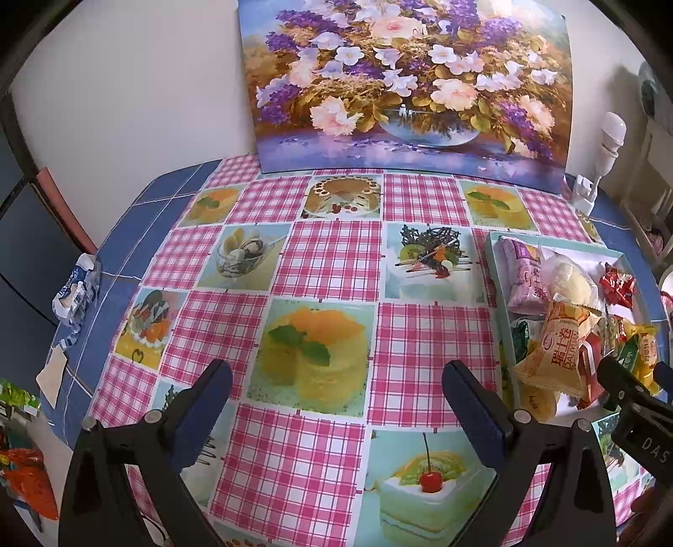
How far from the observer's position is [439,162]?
377mm

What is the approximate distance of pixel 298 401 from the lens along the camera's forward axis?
220 millimetres

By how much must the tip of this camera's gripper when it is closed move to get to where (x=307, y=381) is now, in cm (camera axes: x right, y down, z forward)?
(-2.6, 5.1, 10.0)

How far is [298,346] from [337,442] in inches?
4.00

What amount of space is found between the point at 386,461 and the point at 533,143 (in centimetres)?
51.5

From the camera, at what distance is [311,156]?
0.419 meters

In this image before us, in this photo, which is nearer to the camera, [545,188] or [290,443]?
[290,443]

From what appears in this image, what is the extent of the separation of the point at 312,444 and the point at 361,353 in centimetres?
9.7

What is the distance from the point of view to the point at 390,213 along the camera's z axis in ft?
1.123

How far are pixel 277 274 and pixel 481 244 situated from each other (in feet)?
0.865

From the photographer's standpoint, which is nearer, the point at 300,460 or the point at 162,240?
the point at 300,460

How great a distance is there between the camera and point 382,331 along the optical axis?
249 mm

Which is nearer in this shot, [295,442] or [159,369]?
[295,442]

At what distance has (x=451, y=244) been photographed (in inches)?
11.80

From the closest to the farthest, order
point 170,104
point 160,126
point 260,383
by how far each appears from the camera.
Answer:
point 260,383 → point 170,104 → point 160,126

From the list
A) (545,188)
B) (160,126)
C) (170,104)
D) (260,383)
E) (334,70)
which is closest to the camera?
(260,383)

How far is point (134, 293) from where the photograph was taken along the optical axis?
33.2 cm

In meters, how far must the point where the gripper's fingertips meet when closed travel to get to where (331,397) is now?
0.109

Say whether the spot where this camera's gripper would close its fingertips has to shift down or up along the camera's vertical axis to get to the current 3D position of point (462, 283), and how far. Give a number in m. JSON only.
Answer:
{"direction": "up", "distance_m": 0.042}

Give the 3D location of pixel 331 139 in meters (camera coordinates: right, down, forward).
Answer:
(-0.007, -0.258, 0.392)

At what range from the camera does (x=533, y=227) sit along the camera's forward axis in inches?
11.70

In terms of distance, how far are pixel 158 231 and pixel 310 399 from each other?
0.440 m

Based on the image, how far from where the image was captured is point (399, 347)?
0.777ft

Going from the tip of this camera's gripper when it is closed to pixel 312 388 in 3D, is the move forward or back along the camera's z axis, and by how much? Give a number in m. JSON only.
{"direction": "forward", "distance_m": 0.096}

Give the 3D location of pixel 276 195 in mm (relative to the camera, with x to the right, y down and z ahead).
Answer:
(-98, -158, 406)

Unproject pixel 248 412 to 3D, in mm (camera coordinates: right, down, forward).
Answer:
(-84, 118, 218)

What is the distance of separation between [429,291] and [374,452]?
0.173 meters
